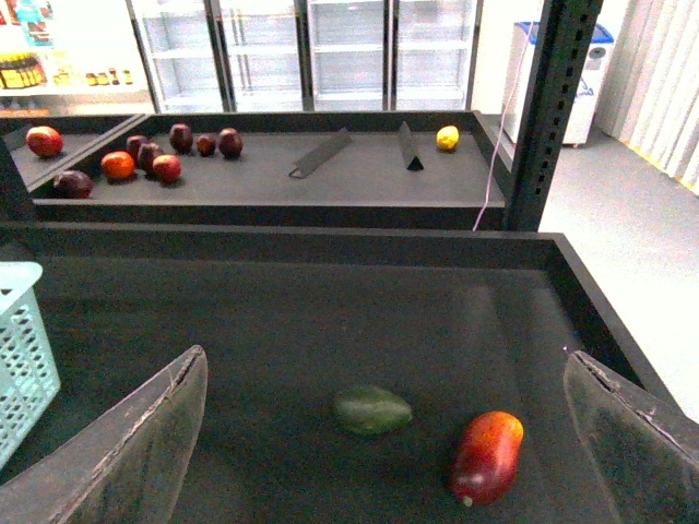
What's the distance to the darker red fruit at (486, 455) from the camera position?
0.459 m
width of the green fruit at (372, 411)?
0.058 m
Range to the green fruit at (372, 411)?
0.516 m
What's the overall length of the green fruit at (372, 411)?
0.094 m
